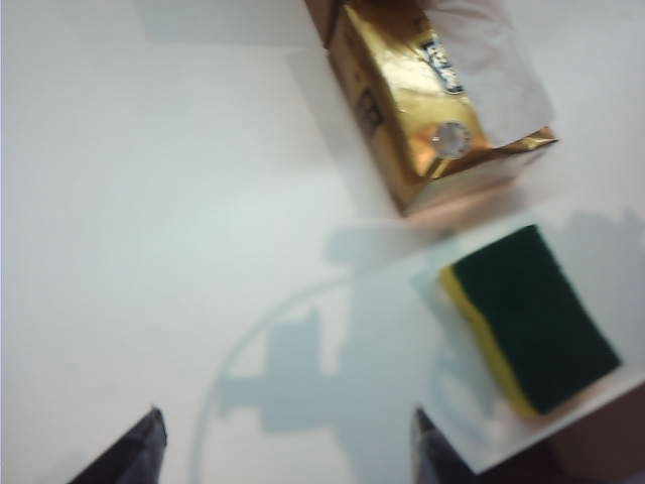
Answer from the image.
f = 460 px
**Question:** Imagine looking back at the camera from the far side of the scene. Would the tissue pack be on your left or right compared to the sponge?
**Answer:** right

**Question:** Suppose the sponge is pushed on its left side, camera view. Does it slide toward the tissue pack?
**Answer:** no

